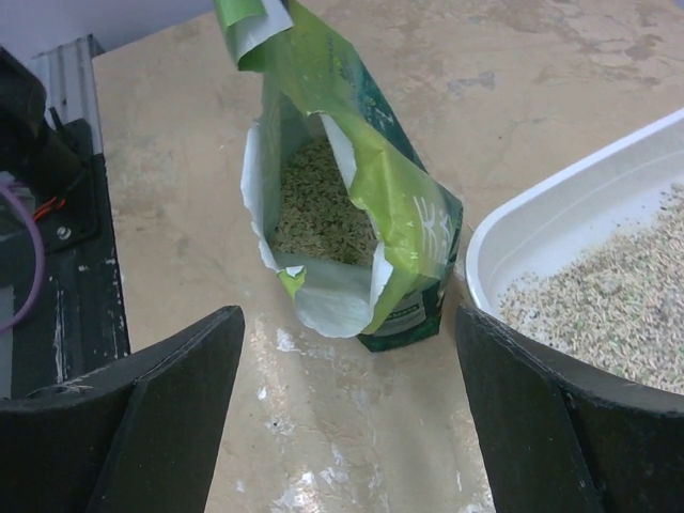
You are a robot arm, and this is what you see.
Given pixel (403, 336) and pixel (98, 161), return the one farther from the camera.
pixel (98, 161)
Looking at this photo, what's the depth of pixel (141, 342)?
39.3 centimeters
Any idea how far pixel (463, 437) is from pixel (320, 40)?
28.4 centimeters
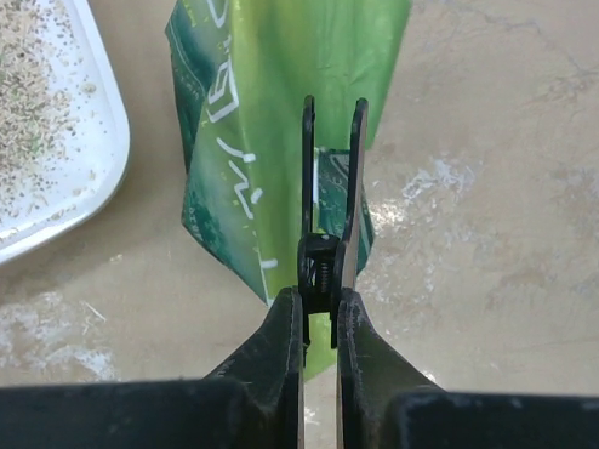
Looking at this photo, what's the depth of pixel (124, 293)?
38.2 centimeters
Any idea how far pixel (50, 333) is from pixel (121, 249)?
8.3 centimeters
